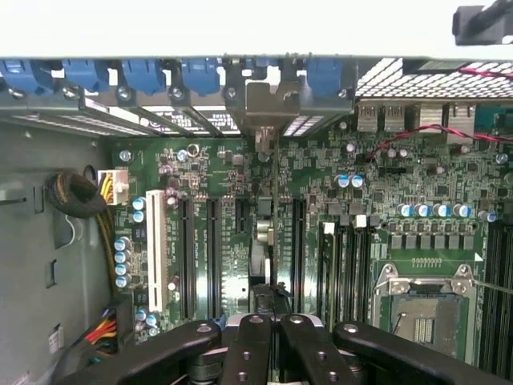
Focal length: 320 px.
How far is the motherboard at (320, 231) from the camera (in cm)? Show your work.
True size ≈ 27.9 cm
Endpoints: (116, 218), (498, 243)
Size in the image = √((498 − 116)² + (243 − 218)²) = 383 px
Distance from the camera = focal length × true size ÷ size in the image = 320 × 27.9 ÷ 383 = 23.3 cm
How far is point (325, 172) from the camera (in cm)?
22.8
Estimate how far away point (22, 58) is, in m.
0.078
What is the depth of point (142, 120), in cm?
16.0
